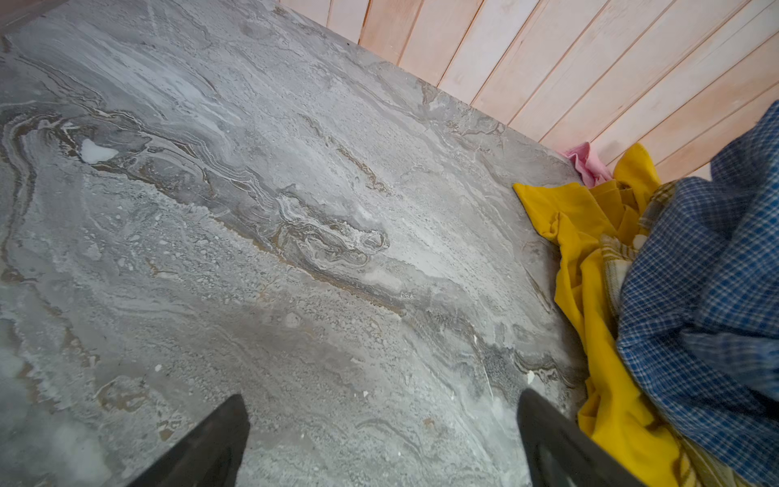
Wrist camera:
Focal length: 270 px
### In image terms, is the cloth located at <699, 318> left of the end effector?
Nope.

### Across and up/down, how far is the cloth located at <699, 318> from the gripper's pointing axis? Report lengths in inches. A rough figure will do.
Right 10 inches, down 2 inches.

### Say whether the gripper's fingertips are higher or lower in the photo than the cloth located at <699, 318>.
Lower.

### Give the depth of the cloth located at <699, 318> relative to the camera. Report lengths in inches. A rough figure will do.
8 inches.

